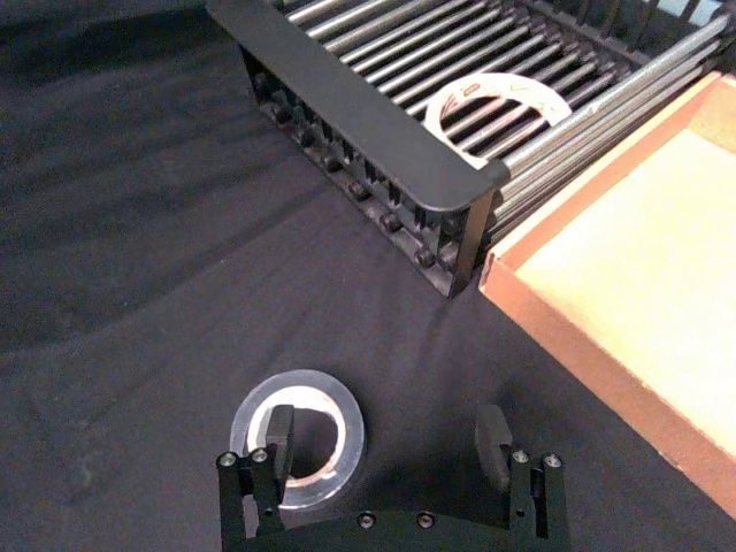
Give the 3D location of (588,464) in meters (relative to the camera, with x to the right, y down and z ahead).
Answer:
(0.098, 0.082, 0.203)

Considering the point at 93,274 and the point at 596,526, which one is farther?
the point at 93,274

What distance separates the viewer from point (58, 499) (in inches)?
8.29

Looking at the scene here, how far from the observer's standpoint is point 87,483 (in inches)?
8.39

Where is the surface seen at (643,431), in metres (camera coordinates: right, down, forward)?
(0.125, 0.068, 0.205)

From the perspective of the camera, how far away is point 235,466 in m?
0.149

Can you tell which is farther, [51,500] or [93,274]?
[93,274]

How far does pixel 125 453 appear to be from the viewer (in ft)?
0.719

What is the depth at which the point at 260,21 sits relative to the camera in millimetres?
245

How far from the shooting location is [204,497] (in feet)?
0.678

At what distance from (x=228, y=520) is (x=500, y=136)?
0.277 meters

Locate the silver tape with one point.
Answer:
[297, 439]

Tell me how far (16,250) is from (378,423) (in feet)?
0.847

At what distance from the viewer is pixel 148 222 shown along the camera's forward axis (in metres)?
0.292

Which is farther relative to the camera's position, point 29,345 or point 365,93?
point 29,345

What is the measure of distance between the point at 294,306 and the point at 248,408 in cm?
6.9

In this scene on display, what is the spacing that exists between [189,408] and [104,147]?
22.0 cm

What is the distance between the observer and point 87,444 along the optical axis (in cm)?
22.2
